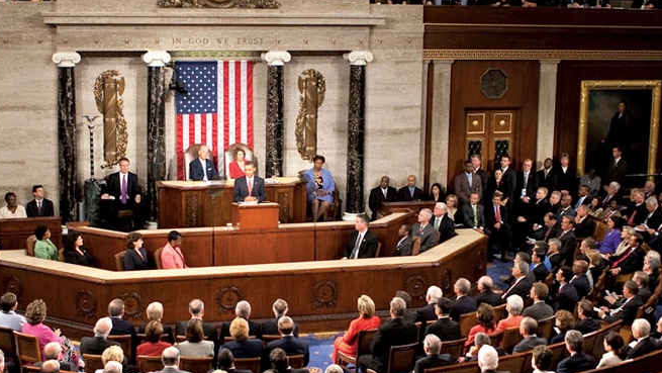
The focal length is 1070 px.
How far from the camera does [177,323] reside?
38.4ft

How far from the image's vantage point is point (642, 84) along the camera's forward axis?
18.9m

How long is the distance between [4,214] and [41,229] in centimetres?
117

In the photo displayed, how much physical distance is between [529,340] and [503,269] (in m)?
6.34

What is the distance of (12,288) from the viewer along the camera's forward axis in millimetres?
12687

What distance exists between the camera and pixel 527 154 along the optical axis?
18.4 meters

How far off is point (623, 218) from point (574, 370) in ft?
20.8

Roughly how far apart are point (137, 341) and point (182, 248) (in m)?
3.11

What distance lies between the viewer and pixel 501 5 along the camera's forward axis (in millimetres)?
17650

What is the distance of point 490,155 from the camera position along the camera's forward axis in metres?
18.2

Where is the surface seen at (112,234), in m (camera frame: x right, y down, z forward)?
(-2.74, 0.60, 13.37)

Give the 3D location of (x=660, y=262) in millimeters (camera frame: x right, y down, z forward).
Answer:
(3756, 864, 12167)

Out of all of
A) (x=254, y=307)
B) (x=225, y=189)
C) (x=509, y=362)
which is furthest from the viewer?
(x=225, y=189)

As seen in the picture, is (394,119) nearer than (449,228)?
No

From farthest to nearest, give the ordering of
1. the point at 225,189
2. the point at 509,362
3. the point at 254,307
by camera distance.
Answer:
the point at 225,189, the point at 254,307, the point at 509,362

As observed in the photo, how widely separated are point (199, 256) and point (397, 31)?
18.3ft

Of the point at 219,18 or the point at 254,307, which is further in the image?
the point at 219,18

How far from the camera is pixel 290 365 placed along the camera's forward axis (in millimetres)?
9352

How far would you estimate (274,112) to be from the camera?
653 inches

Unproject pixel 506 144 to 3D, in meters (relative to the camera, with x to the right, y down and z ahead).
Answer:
(3.00, -0.73, 18.22)

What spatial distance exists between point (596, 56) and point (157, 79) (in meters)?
7.64

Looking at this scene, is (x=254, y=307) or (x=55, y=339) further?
(x=254, y=307)

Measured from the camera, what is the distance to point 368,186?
1713 cm
